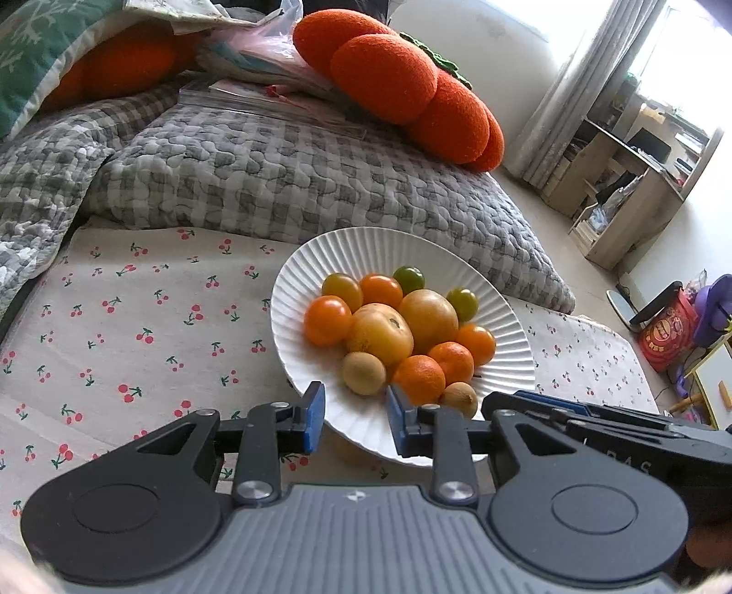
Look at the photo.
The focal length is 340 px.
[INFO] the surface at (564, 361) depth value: 0.35 meters.
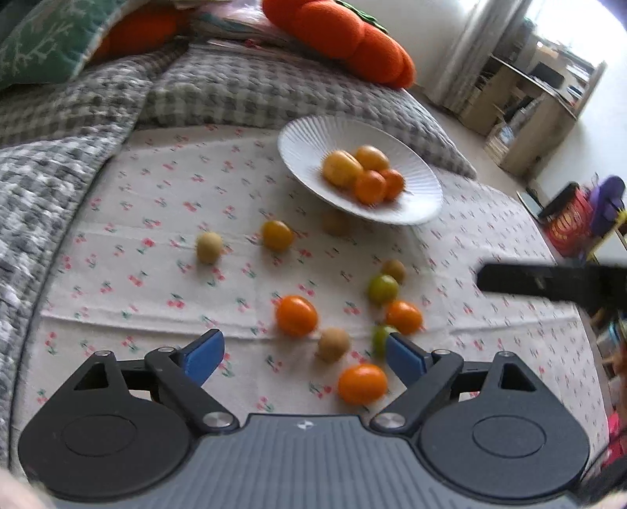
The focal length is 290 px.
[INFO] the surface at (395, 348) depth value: 0.13 meters.
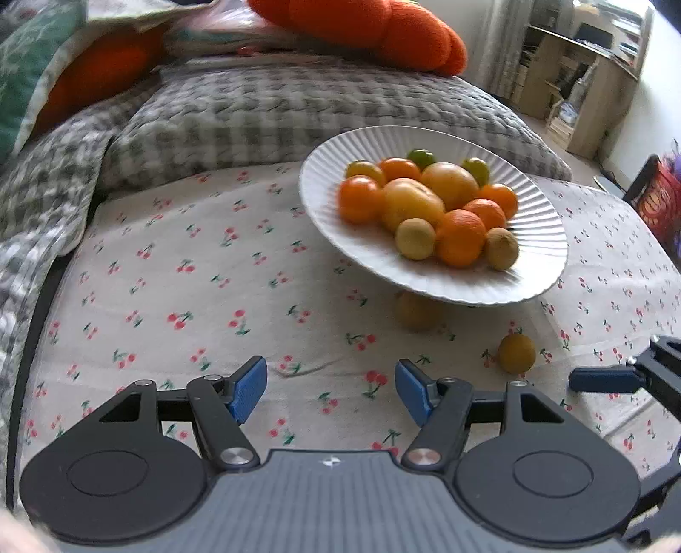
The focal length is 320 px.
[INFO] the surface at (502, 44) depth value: 1.40 meters.
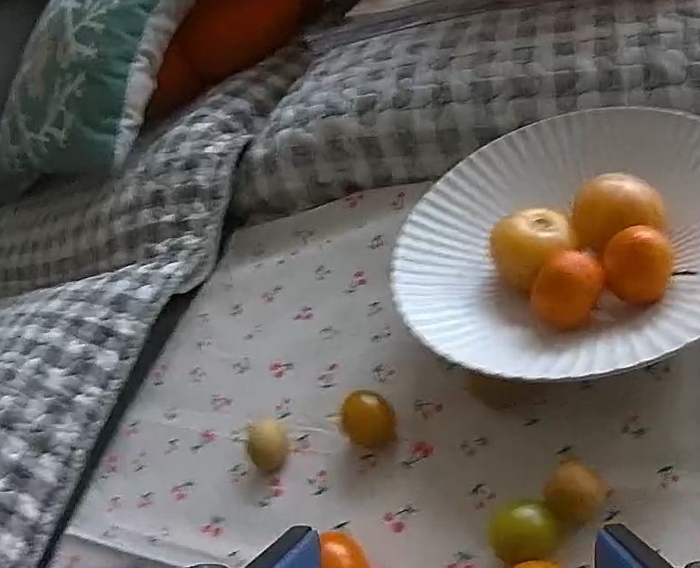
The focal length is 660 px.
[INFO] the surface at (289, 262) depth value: 0.49 meters.
